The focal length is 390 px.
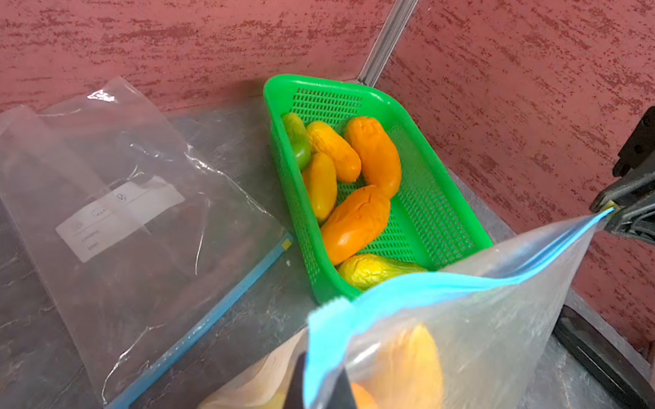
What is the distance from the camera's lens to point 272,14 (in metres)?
0.60

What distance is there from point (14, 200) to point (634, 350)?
3.000 feet

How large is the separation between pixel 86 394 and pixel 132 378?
36 mm

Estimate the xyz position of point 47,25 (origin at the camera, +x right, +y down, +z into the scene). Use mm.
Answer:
(-311, -186, 407)

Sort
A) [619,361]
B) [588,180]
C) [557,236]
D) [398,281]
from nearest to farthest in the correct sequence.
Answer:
[398,281] → [557,236] → [619,361] → [588,180]

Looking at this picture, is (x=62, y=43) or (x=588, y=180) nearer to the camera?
(x=62, y=43)

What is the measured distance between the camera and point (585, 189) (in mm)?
722

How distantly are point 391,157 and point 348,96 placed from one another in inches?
5.09

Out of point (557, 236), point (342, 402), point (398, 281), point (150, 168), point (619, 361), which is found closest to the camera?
point (342, 402)

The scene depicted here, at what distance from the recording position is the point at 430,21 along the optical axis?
0.81m

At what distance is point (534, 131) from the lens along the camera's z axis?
745 millimetres

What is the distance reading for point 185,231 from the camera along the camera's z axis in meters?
0.48

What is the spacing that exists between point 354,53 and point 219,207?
50.7 cm

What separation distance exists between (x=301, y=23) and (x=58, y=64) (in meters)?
0.38

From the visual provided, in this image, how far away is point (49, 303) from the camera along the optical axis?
378 mm

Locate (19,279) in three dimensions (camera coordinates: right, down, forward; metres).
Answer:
(-0.294, 0.065, 0.380)

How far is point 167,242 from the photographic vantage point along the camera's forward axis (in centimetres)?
46.4

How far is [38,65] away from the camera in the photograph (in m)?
0.43

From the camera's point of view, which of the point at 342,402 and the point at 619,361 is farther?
the point at 619,361

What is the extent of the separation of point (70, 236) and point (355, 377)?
0.42m

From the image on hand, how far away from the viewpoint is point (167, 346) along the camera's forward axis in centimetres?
39.9

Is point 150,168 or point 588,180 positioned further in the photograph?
point 588,180

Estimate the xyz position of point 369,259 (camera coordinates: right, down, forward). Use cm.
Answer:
(5.1, 6.0, 49.7)
